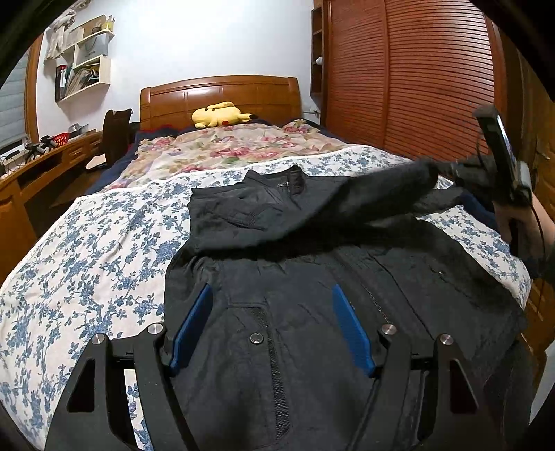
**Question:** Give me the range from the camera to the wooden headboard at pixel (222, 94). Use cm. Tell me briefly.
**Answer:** Maybe 147.8 cm.

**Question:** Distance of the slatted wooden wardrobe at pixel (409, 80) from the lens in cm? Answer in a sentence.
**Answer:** That's 71.2 cm.

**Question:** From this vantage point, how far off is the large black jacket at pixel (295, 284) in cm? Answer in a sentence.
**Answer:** The large black jacket at pixel (295, 284) sits about 26.8 cm away.

